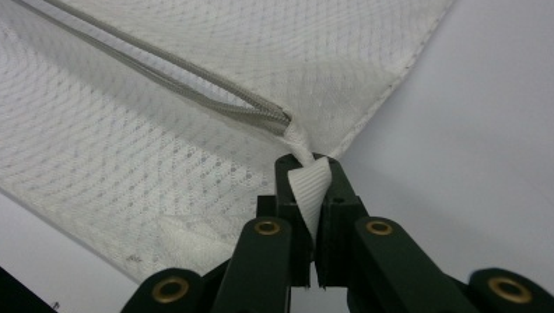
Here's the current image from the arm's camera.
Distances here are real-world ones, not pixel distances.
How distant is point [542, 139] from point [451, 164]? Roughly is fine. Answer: 0.05 meters
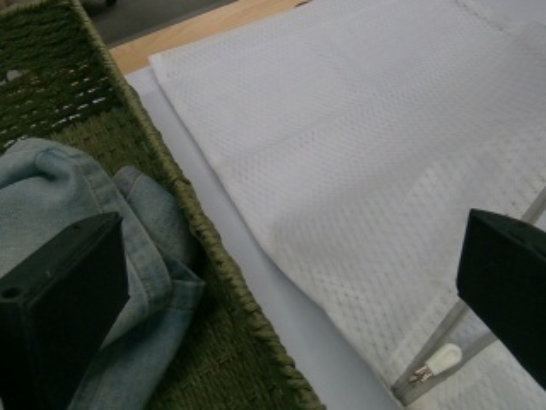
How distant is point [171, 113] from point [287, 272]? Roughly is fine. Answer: 0.21 meters
